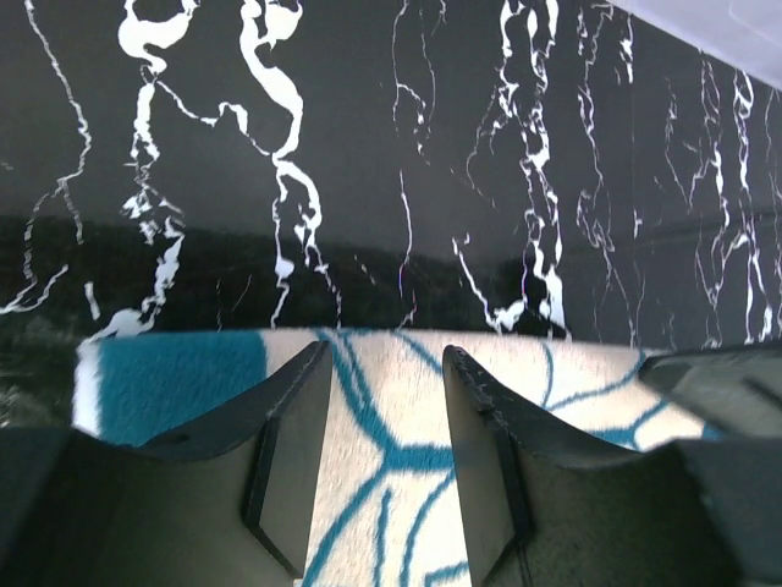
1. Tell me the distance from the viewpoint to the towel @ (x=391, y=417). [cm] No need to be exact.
18
